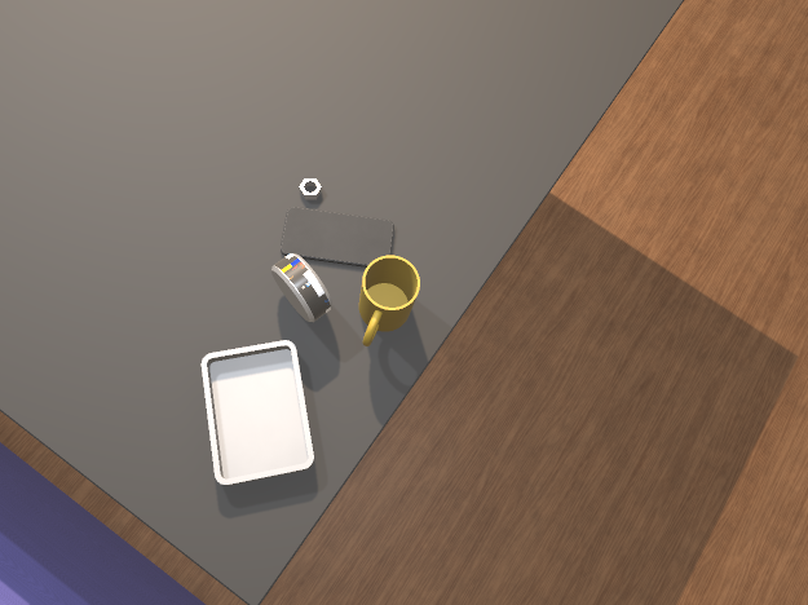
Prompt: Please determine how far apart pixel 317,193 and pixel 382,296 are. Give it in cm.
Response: 16.6 cm.

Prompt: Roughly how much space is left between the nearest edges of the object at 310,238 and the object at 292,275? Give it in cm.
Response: 2.3 cm.

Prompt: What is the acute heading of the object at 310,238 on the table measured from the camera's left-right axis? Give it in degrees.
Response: 6°.

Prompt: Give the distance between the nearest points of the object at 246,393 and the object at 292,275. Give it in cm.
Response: 3.2 cm.

